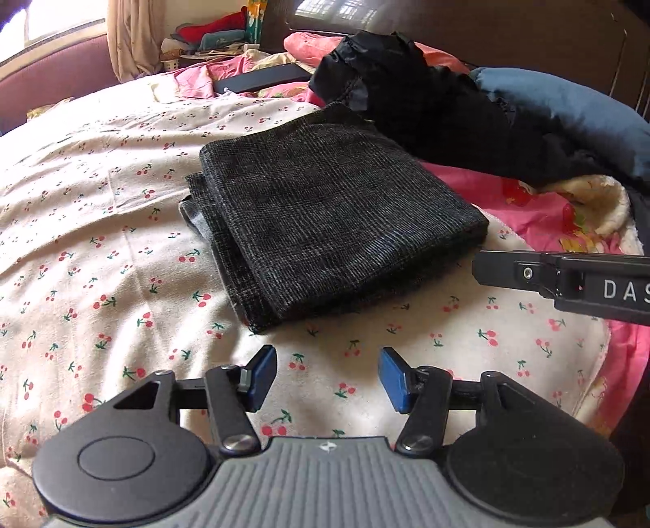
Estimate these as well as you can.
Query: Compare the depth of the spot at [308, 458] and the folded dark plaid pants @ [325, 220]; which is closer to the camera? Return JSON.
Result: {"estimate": "spot at [308, 458]"}
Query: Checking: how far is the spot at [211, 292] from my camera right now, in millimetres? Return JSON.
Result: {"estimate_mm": 221}
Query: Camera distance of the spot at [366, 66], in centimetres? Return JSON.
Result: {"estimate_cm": 29.3}
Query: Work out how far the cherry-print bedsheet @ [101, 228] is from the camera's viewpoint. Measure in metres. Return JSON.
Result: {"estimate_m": 0.232}
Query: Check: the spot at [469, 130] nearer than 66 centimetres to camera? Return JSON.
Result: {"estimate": true}
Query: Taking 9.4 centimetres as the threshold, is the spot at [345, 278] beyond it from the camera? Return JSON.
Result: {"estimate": true}
